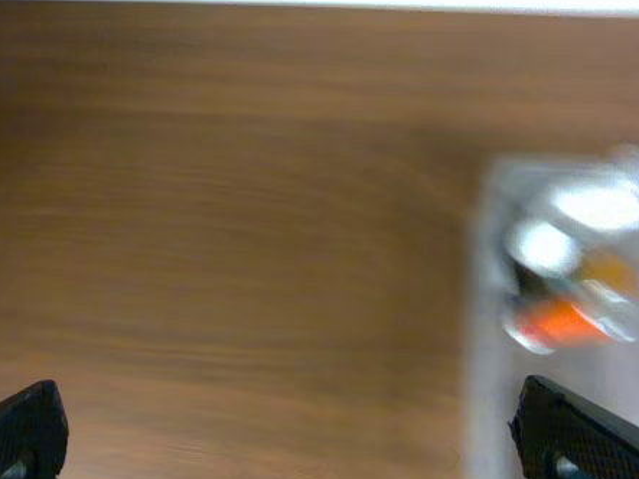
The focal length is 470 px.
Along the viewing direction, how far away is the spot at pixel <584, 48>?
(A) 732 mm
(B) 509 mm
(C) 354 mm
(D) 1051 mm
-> (B) 509 mm
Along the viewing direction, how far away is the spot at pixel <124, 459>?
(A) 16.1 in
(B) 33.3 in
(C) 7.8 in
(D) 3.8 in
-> (A) 16.1 in
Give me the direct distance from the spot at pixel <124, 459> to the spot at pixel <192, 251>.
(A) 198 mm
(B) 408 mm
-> (A) 198 mm
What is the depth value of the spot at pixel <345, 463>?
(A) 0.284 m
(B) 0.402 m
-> (B) 0.402 m
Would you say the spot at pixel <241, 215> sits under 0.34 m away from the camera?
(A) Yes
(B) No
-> (B) No
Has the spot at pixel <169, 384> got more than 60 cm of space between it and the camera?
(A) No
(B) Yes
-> (A) No
